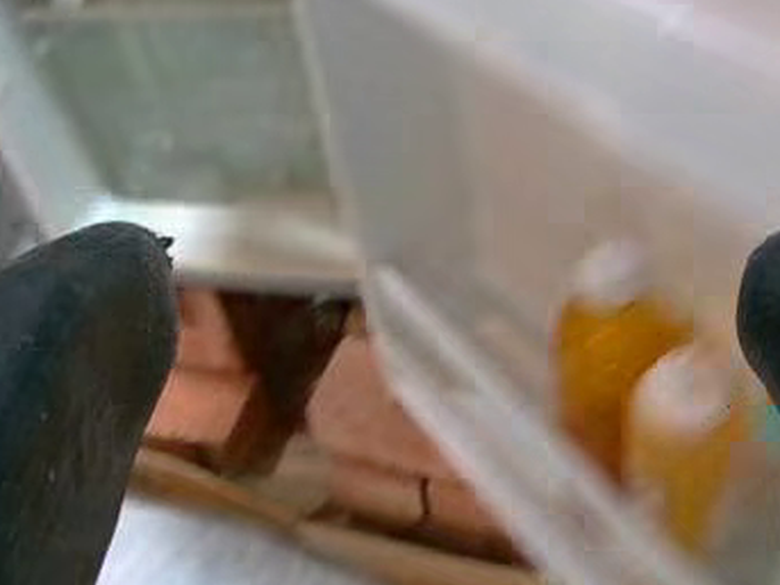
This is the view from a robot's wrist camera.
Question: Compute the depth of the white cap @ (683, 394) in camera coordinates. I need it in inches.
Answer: 17.1 in

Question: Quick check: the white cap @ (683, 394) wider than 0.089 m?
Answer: nope

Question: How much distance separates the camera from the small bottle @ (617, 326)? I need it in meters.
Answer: 0.469 m

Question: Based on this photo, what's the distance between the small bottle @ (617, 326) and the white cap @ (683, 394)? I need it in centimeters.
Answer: 5.1 cm

